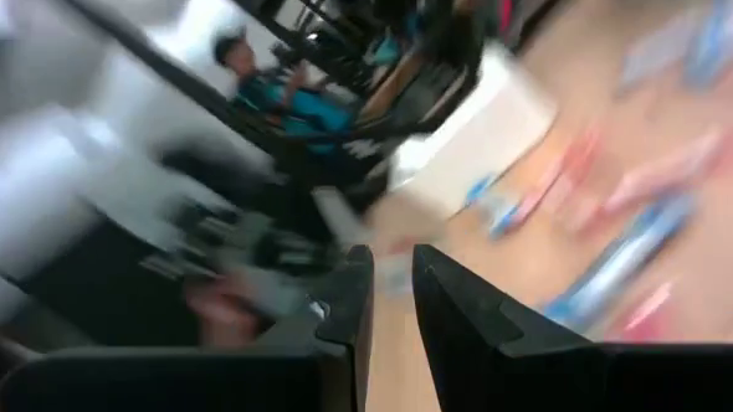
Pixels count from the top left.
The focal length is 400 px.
**Is pixel column 692, row 235 more remote from the camera than pixel column 51, row 68? Reply YES or NO.**
NO.

**Quick one: depth of pixel column 549, row 314, in m? Digits only.**
0.294

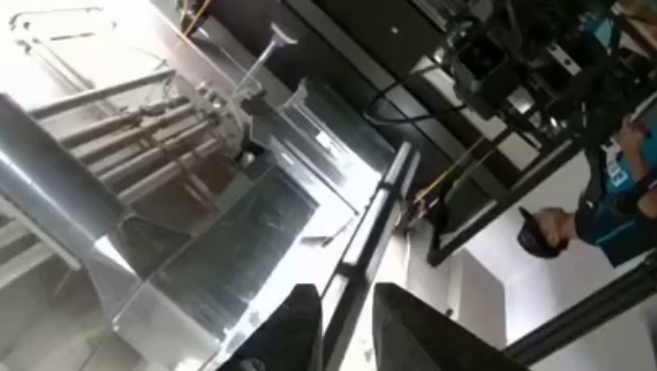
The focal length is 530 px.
**Is pixel column 177, row 208 more remote from the camera than pixel column 369, row 18? Reply YES or NO.**
NO.

**Quick one: depth of pixel column 350, row 287, in m? Digits only.**
3.439

